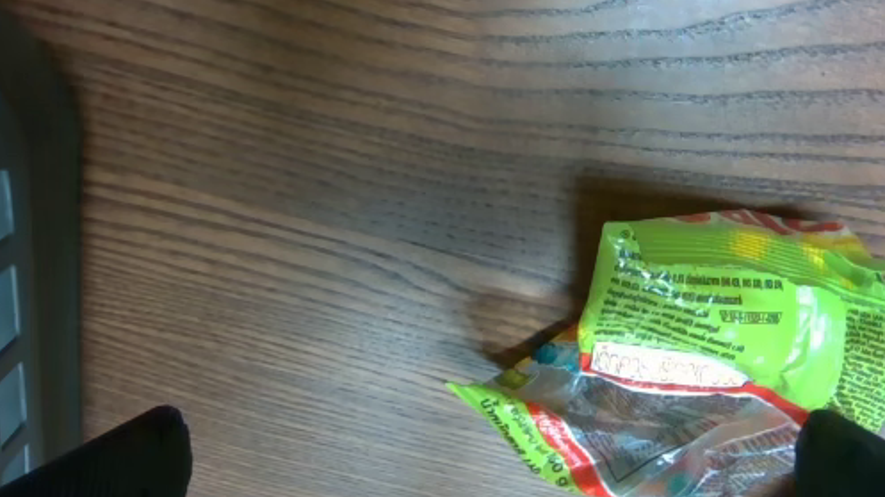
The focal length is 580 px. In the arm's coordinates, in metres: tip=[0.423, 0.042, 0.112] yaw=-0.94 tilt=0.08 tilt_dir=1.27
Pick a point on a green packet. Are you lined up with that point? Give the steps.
Green packet: pixel (741, 303)
Spot straight below the gripper: (500, 202)
Error right in the image ≈ 0.069 m
Error up in the image ≈ -0.011 m
Image right, in the arm's axes = (cos(yaw), sin(yaw)) = (cos(-0.94), sin(-0.94)) = (0.590, -0.808)
Image up, in the arm's axes = (-sin(yaw), cos(yaw)) = (0.808, 0.590)
Move = error right * image right + error up * image up = 0.069 * (0.590, -0.808) + (-0.011) * (0.808, 0.590) = (0.032, -0.062) m
New position = tip + move = (0.423, 0.042) + (0.032, -0.062) = (0.455, -0.020) m
Length of the move = sqrt(0.032^2 + (-0.062)^2) = 0.070 m
Lined up (within 0.02 m)? 0.070 >= 0.02, so no
